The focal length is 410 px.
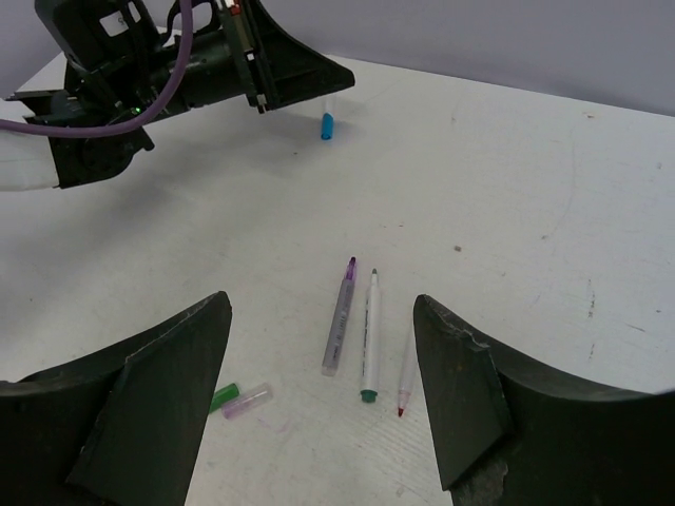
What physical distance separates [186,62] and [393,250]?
22.9 cm

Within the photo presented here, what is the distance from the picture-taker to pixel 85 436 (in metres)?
0.066

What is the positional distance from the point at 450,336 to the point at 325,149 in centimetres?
38.0

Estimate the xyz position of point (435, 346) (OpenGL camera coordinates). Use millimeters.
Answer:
(29, -26, -121)

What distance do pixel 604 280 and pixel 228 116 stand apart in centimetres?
44.2

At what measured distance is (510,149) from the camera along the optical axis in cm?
41.0

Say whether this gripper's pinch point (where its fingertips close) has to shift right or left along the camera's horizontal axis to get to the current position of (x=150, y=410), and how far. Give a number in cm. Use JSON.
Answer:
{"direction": "left", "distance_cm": 3.4}

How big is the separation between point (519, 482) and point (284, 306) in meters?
0.304

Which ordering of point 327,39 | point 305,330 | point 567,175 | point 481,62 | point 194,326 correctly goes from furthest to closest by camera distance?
point 327,39, point 481,62, point 567,175, point 305,330, point 194,326

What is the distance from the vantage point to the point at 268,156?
46.4cm

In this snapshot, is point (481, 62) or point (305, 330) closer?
point (305, 330)

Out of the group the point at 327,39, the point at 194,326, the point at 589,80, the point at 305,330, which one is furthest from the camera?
the point at 327,39

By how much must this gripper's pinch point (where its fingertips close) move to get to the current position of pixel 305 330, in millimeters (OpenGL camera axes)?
(-21, -44, -199)

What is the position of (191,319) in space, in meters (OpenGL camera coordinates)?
(-0.041, -0.017, -0.115)

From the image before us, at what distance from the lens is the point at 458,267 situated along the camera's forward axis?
0.354 metres

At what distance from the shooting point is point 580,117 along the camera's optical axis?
16.37 inches

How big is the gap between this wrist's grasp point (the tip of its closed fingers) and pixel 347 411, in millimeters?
188

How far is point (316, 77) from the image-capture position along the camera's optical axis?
0.384 m

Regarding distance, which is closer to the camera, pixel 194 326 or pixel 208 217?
pixel 194 326

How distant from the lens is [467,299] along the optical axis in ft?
1.108

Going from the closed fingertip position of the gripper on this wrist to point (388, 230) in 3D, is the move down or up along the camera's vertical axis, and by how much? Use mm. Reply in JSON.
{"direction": "up", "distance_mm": 43}

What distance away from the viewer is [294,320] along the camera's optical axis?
13.97 inches

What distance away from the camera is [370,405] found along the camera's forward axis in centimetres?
30.8

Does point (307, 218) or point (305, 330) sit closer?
point (305, 330)

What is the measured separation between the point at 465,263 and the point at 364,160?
15.7cm

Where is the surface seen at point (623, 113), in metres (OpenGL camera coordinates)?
(0.287, 0.146, -0.409)

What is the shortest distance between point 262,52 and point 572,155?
0.304 metres
